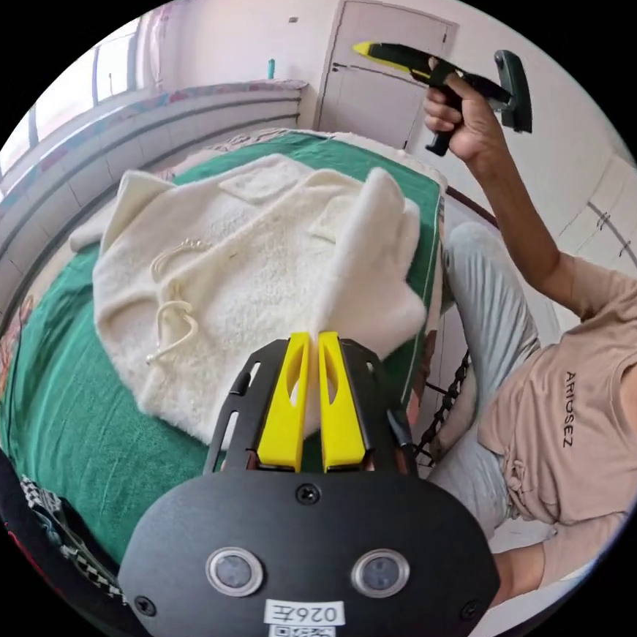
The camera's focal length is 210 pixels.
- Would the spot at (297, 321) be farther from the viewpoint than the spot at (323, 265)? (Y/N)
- N
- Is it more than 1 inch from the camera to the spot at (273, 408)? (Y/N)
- Y
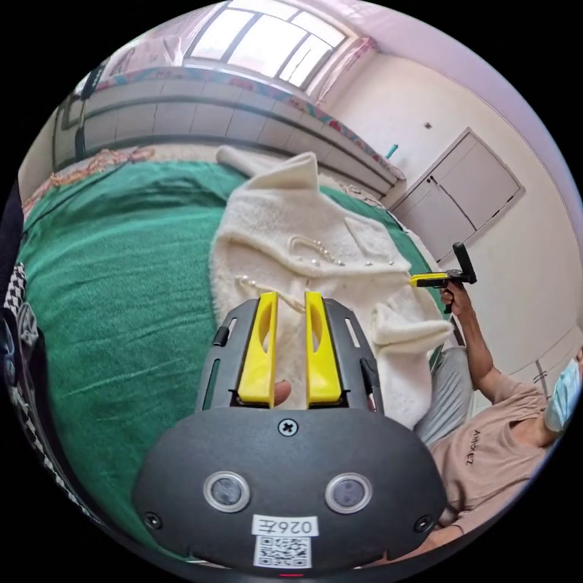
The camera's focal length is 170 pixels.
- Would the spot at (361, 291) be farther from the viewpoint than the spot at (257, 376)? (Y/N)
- Y
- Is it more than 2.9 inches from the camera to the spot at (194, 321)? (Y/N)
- Y
